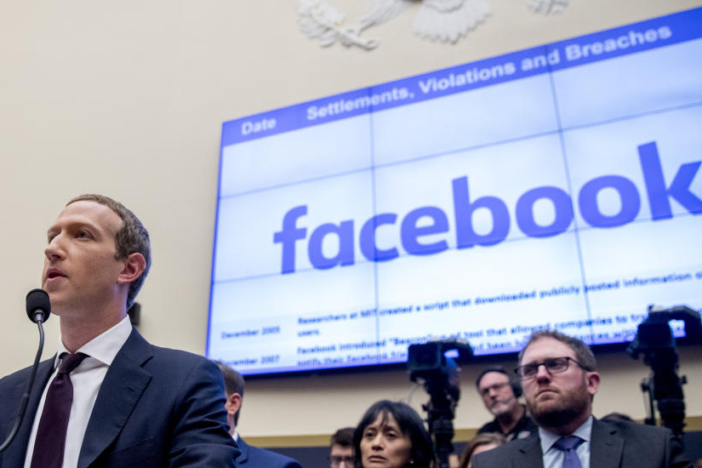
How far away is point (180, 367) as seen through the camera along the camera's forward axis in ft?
3.56

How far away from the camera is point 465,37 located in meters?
3.35

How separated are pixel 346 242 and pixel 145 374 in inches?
80.0

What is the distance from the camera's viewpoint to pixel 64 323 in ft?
3.82

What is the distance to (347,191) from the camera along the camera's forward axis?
316cm

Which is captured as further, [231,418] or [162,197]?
[162,197]

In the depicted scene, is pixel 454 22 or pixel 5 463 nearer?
pixel 5 463

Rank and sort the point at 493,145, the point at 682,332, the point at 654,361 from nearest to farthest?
the point at 654,361 → the point at 682,332 → the point at 493,145

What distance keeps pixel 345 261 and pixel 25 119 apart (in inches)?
112

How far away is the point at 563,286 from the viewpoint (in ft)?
8.41

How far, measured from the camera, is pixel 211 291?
3287mm

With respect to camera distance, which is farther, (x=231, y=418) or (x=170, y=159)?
(x=170, y=159)

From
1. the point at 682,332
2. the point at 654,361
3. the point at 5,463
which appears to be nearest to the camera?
the point at 5,463

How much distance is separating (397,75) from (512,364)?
173cm

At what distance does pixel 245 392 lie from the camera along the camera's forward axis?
10.4 feet

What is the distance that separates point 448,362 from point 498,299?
0.51 m

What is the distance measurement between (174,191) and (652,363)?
2852mm

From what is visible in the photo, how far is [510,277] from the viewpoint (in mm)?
2665

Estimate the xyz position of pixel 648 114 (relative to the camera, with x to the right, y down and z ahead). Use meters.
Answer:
(1.31, -0.52, 2.65)

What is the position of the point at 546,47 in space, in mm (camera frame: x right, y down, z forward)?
(960, -915, 2977)

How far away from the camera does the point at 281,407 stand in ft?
10.1

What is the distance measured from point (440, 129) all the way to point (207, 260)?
5.03 feet

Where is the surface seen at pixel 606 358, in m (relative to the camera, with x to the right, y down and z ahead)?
(1.08, 0.53, 2.54)
